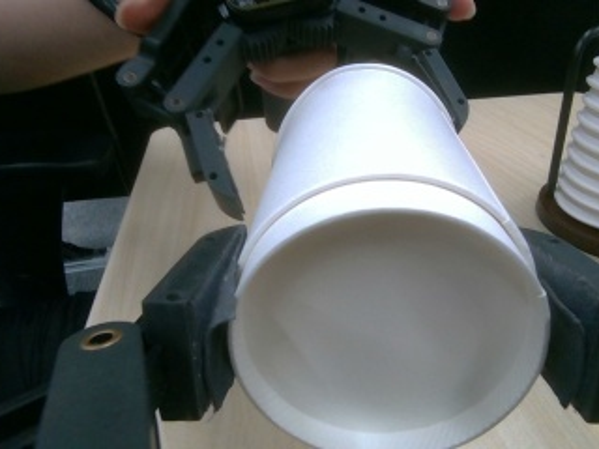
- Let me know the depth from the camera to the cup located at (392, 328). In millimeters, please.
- Its depth is about 70 mm.
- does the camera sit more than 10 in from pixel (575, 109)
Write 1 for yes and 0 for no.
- 1
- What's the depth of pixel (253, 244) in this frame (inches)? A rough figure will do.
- Approximately 3 in.
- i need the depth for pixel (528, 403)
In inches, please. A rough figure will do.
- 7 in from the camera.
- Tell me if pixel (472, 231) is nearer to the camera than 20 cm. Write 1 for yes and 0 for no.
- 1
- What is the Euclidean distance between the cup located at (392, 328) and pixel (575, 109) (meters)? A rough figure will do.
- My estimate is 0.57 m.
